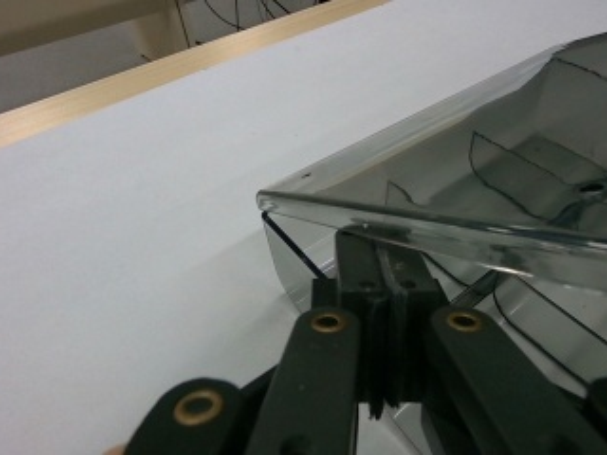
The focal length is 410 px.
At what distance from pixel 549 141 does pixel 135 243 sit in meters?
0.236

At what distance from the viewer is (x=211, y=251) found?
0.656ft

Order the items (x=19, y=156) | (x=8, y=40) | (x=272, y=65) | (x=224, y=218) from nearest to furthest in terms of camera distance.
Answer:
1. (x=224, y=218)
2. (x=19, y=156)
3. (x=272, y=65)
4. (x=8, y=40)

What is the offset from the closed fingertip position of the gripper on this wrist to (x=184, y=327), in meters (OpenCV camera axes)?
(-0.067, 0.033, 0.060)

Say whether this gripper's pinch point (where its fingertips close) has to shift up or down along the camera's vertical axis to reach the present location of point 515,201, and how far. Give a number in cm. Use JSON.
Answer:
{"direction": "up", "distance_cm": 2.1}

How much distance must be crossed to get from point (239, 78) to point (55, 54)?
2355 millimetres

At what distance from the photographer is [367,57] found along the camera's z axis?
1.089ft

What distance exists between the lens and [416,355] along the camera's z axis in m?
0.076

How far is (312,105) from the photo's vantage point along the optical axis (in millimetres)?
286

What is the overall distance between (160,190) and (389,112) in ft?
0.499

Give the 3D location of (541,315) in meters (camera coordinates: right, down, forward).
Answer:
(0.095, 0.035, 0.157)

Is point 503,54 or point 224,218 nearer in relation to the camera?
point 224,218

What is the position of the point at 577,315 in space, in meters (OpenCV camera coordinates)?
(0.109, 0.035, 0.155)

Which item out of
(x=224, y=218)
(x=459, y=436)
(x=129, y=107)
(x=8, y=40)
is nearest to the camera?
(x=459, y=436)

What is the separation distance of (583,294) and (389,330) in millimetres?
131

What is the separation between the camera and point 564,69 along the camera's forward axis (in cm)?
20.3

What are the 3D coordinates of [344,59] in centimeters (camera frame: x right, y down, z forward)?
(3.3, -13.6, 33.1)

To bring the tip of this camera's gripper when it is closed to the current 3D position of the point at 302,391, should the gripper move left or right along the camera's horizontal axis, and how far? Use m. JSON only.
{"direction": "left", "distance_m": 0.019}

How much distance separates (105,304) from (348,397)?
0.525 ft

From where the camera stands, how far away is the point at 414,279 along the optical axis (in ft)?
0.260

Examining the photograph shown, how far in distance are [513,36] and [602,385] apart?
0.371 meters

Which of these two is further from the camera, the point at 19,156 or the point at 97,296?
the point at 19,156

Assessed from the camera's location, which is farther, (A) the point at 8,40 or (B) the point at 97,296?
(A) the point at 8,40

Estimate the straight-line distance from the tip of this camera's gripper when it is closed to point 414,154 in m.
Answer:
0.088

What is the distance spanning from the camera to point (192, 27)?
1788mm

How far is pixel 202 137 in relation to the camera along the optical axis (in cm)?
26.9

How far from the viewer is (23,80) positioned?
6.606 feet
